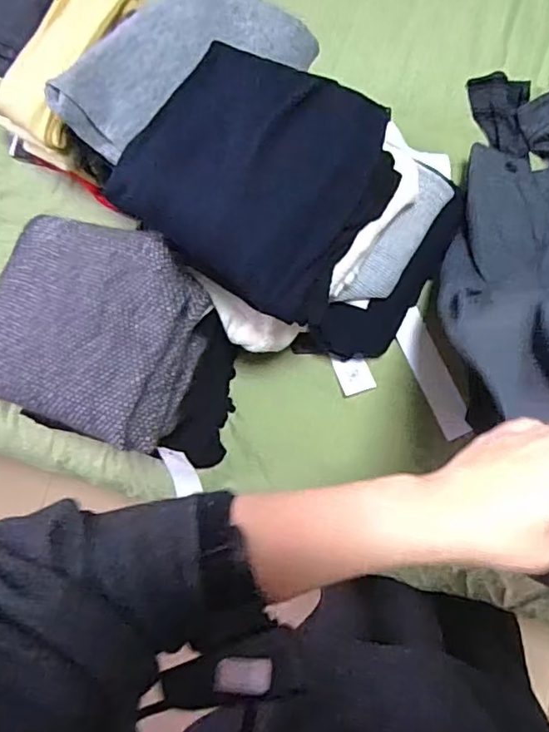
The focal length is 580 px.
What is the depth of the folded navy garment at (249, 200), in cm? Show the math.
Edge pixels: (160, 109), (360, 232)
True span ≈ 25.3 cm
Span in the image = √((360 − 160)² + (232 − 109)²) = 235 px
Depth = focal length × true span ÷ span in the image = 580 × 25.3 ÷ 235 = 62.4 cm
